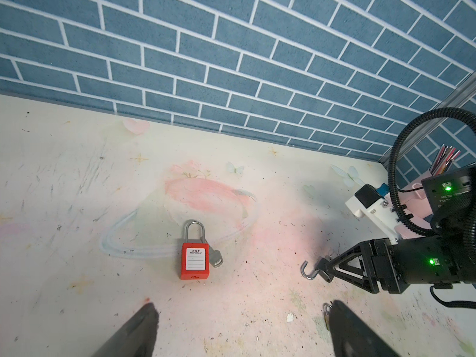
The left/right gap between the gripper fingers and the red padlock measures 6.6 cm left.
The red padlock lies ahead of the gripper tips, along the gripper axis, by 17.0 cm.
